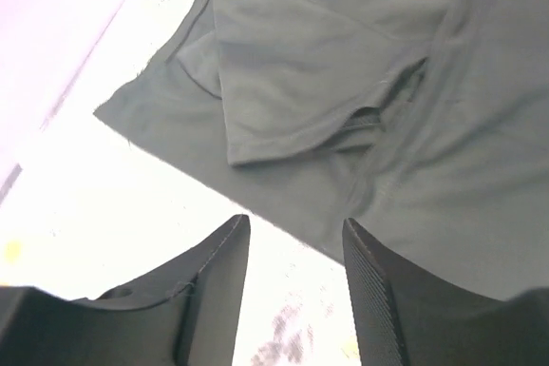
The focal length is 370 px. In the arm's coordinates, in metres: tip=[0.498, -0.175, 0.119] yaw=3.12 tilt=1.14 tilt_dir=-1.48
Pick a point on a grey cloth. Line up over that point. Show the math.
Grey cloth: at (416, 95)
Where the gripper would land: (329, 244)
Offset right in the picture ≈ 0.059 m
Offset up in the picture ≈ 0.089 m
Picture right, in the arm's axes = (cos(yaw), sin(yaw)) = (cos(3.12), sin(3.12)) = (-1.000, 0.022)
Picture up, in the arm's axes = (-sin(yaw), cos(yaw)) = (-0.022, -1.000)
Move = offset right * picture right + offset up * picture up = 0.059 * (-1.000, 0.022) + 0.089 * (-0.022, -1.000) = (-0.061, -0.088) m
Goal = tip + move = (0.498, -0.175) + (-0.061, -0.088) = (0.437, -0.263) m
Length of the move = sqrt((-0.061)^2 + (-0.088)^2) = 0.107 m
Already lined up (within 0.02 m)? 0.107 >= 0.02, so no
